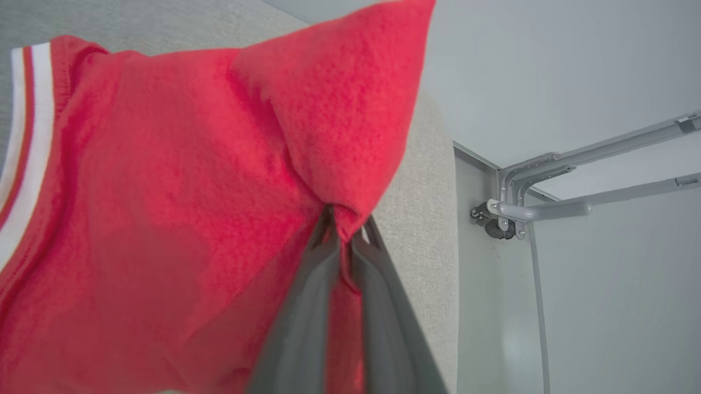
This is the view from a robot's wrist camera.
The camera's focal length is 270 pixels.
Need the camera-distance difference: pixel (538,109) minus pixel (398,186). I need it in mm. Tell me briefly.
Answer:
Pixel (538,109) is 358 millimeters farther back.
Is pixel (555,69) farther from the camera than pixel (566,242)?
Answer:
No.
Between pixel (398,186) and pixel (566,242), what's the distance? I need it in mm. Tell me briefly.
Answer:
Just about 746 millimeters.
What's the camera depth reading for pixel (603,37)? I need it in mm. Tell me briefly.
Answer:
Roughly 443 millimeters.
